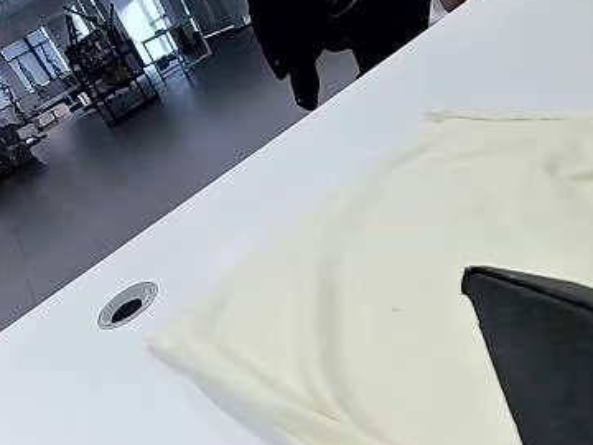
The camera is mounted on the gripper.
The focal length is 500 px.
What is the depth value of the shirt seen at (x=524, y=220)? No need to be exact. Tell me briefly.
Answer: The shirt seen at (x=524, y=220) sits about 33 centimeters away.
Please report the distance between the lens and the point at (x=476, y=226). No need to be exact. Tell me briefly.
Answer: Looks like 35 centimeters.
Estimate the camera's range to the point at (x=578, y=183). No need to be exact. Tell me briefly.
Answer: About 34 centimeters from the camera.
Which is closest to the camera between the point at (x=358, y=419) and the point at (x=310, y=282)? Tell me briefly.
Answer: Should be the point at (x=358, y=419).
